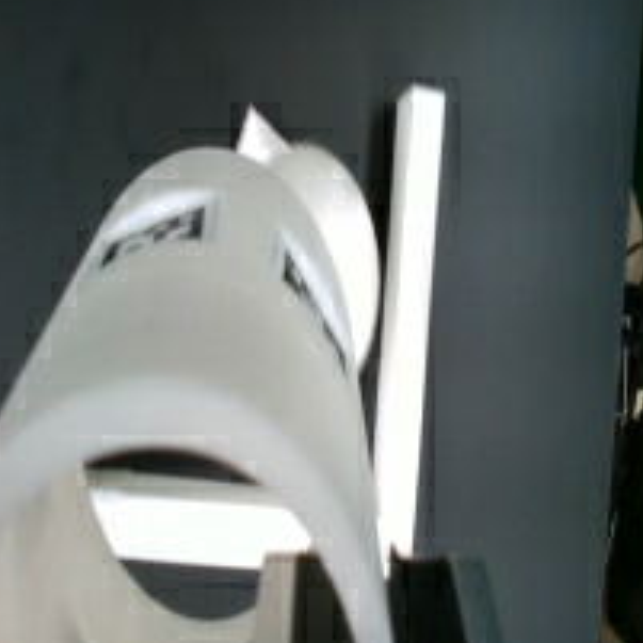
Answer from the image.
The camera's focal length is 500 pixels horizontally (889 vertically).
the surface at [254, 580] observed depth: 321mm
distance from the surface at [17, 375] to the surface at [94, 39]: 117mm
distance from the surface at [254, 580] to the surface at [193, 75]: 179mm
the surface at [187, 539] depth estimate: 282mm
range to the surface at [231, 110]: 312mm
